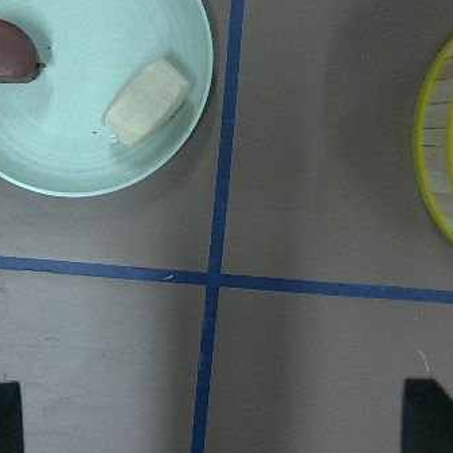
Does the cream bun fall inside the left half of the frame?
yes
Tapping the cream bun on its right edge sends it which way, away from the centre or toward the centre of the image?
away from the centre
